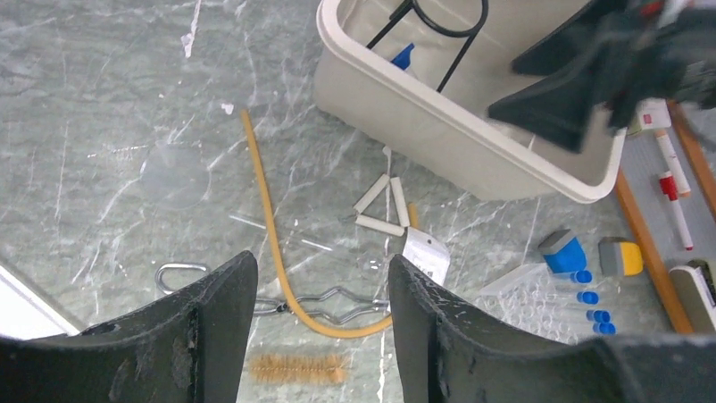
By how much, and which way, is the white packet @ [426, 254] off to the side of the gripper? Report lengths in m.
right: 0.099 meters
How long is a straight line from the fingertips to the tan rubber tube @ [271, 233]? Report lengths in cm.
23.1 centimeters
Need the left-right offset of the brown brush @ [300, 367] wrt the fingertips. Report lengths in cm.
left: 2.9 centimeters
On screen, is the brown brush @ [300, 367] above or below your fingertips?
below
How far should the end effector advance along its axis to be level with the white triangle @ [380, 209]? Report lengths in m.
0.191 meters
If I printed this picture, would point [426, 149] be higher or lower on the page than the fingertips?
higher
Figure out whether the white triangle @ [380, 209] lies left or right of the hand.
right
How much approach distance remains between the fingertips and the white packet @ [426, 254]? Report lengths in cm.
14.7 centimeters
